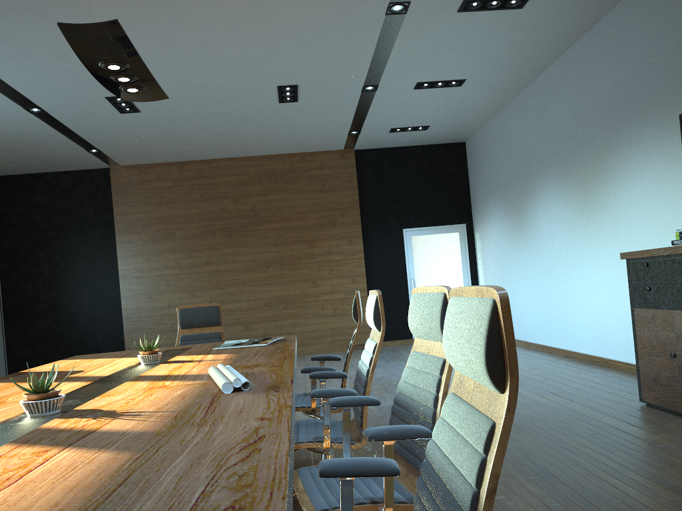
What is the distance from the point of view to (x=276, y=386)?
2.22 m

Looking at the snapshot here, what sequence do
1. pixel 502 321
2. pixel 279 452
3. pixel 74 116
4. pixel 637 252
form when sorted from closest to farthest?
1. pixel 502 321
2. pixel 279 452
3. pixel 637 252
4. pixel 74 116

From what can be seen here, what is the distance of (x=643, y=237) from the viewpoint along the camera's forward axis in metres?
5.76

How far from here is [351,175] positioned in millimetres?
10897

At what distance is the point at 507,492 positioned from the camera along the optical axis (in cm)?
309

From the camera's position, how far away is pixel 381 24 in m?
5.82

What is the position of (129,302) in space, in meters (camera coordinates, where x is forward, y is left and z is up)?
(10.56, 3.79, -0.35)

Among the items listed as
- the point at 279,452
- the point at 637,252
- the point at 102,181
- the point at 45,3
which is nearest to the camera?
the point at 279,452

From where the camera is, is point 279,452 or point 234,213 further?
point 234,213

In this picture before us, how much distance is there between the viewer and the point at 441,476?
1309 mm

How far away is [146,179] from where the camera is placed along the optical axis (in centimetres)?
1062

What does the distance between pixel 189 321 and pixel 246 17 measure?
2837 mm

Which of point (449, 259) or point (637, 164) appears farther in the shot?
point (449, 259)

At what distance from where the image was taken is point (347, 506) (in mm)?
1583

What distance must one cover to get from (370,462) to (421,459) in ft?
1.85

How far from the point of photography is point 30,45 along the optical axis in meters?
5.60

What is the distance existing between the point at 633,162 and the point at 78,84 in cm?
599

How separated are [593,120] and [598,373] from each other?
2773 millimetres

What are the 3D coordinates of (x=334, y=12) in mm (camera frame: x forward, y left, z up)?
(5481, 65, 2515)

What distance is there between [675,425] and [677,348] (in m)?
0.54

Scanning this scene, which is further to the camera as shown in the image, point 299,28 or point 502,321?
point 299,28

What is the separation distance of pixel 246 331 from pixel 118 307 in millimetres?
2353

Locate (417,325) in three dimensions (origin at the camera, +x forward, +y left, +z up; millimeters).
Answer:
(2326, -303, -167)
